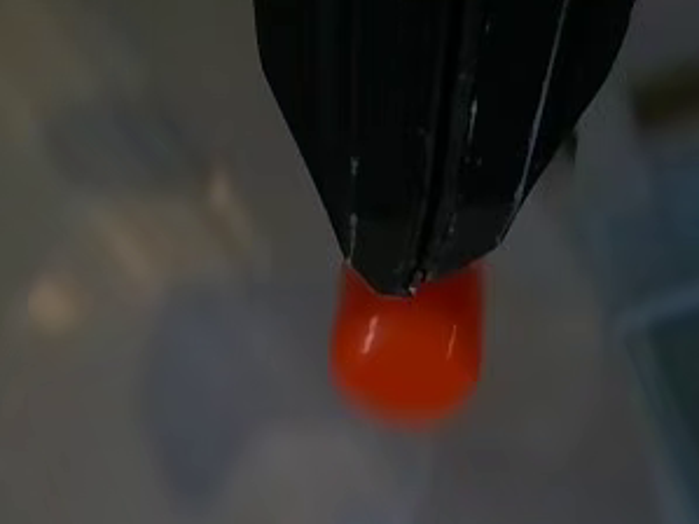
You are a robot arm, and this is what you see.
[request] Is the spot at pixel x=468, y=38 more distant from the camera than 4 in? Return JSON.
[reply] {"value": false}
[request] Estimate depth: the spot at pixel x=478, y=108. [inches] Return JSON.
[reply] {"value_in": 3.0}
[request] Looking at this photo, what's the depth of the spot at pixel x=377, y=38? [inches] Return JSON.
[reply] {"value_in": 2.7}
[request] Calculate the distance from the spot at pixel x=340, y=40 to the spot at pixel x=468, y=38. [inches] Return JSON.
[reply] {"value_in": 0.4}
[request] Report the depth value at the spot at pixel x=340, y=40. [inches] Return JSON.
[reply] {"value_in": 2.8}
